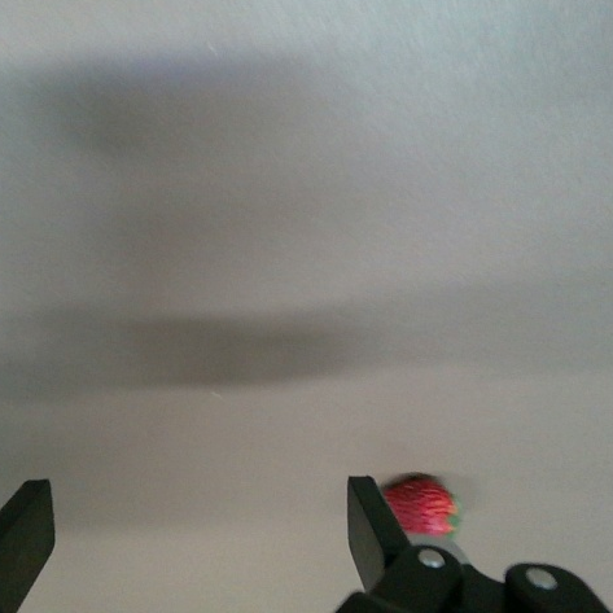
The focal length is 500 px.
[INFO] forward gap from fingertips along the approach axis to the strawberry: 2.9 in.
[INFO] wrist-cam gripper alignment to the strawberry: Right by 4.1 in, down by 1.9 in.
